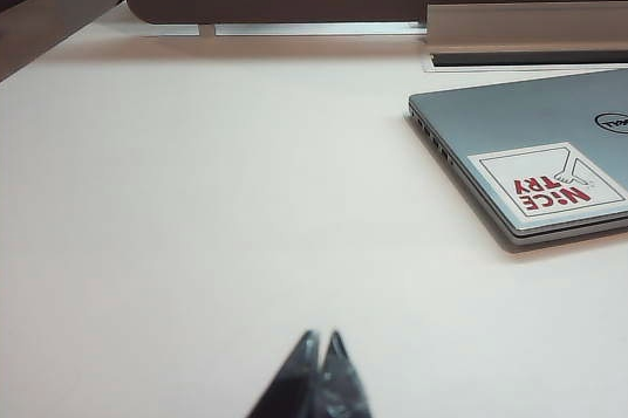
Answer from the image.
my fingertips and the sticker at x=551, y=183: how far apart? (in millimeters) Tell me briefly.
Answer: Close to 341 mm.
